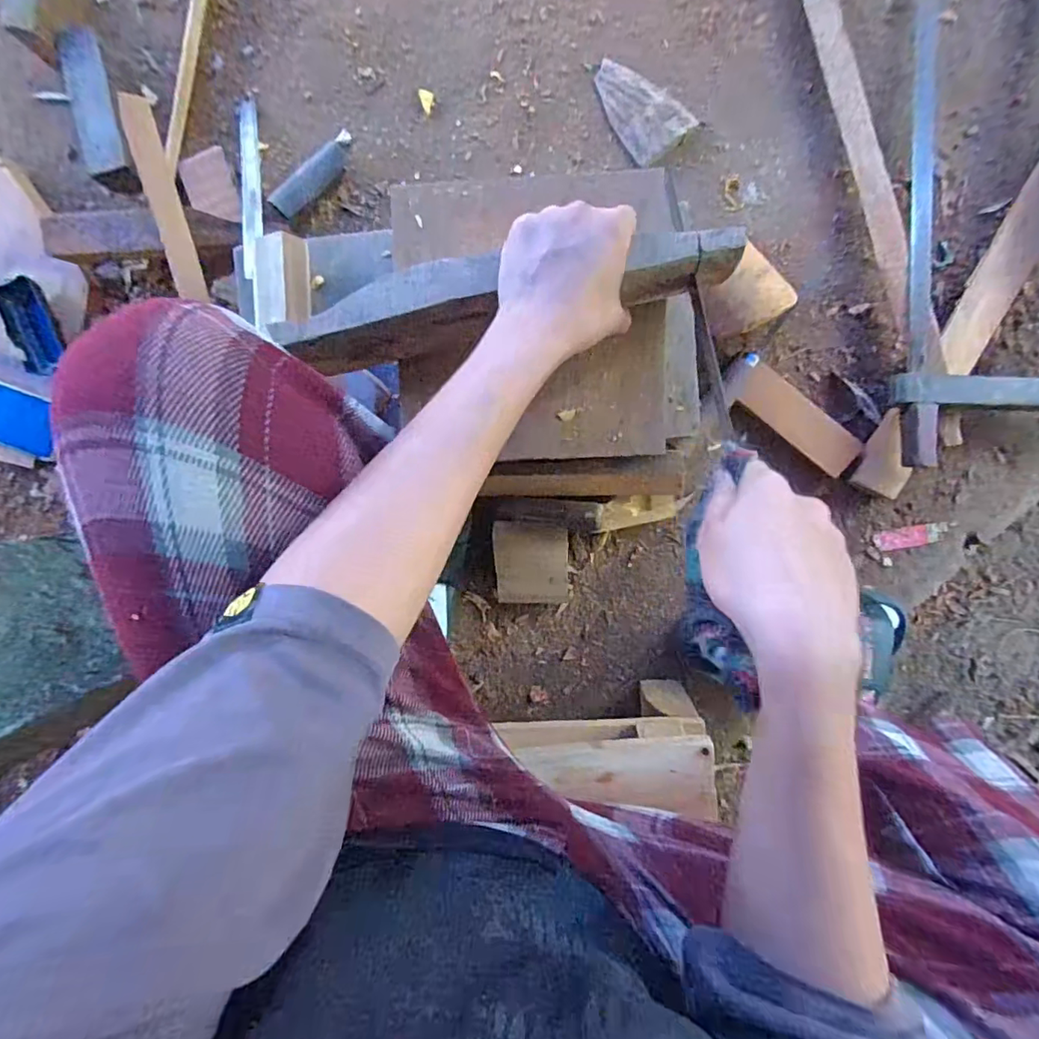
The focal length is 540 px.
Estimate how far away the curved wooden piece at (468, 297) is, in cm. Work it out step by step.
Opposite edges: (276, 342), (745, 234)
Actual size ≈ 33.8 cm
Size in pixels = √((745 − 276)² + (342 − 234)²) = 481 px
Depth = focal length × actual size ÷ size in pixels = 540 × 33.8 ÷ 481 = 37.9 cm
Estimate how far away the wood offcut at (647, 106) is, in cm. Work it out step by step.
Opposite edges: (599, 65), (674, 149)
Actual size ≈ 13.4 cm
Size in pixels = √((674 − 599)² + (149 − 65)²) = 113 px
Depth = focal length × actual size ÷ size in pixels = 540 × 13.4 ÷ 113 = 64.0 cm
